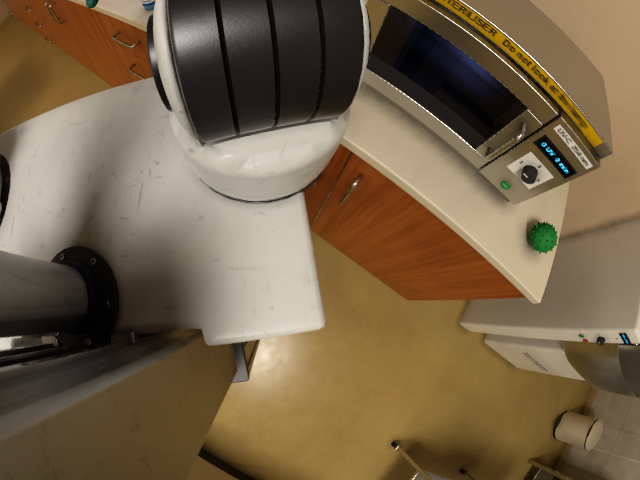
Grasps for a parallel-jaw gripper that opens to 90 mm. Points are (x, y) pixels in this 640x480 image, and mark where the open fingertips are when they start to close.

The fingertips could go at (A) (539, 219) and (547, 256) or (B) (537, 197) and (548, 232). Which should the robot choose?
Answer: A

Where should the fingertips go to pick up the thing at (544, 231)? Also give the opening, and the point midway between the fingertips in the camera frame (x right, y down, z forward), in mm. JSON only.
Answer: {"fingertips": [[539, 219], [547, 256]], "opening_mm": 88, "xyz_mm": [512, -4, 531]}

